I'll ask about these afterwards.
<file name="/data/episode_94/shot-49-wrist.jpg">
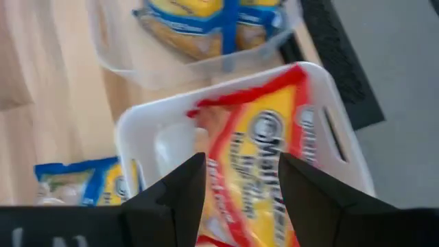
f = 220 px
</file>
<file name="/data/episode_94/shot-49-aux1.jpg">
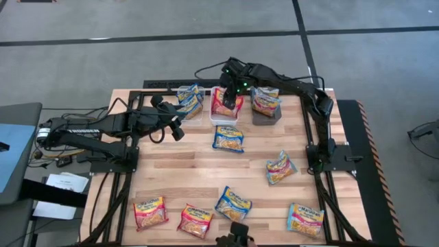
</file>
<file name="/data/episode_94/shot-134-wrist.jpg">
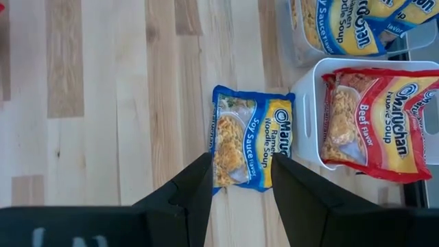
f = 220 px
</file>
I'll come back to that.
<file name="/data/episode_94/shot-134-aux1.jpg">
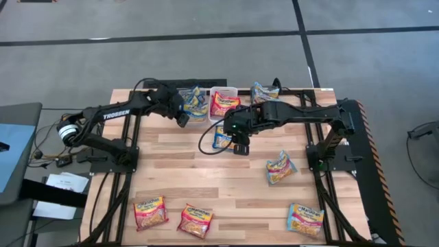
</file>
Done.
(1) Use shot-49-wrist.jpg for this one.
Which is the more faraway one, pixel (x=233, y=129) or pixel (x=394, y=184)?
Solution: I'd go with pixel (x=394, y=184).
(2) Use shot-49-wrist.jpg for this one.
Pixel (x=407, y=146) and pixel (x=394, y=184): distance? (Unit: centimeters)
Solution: It's about 19.0 cm.
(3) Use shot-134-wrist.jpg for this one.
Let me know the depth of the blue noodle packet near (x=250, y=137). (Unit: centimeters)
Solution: The blue noodle packet near (x=250, y=137) sits about 30.4 cm away.
